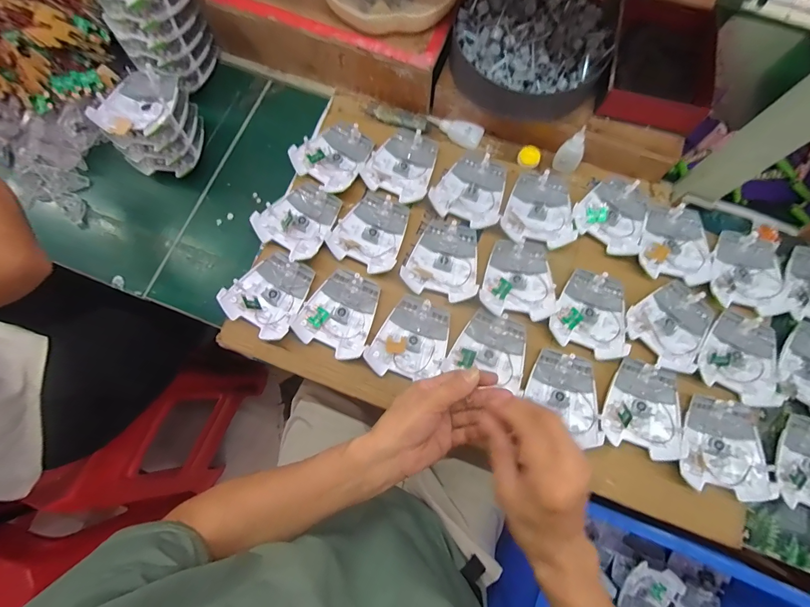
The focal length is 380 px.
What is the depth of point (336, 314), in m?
0.49
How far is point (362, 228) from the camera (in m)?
0.52
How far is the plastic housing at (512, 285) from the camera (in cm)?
50.3
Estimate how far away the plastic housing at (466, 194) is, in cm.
53.8
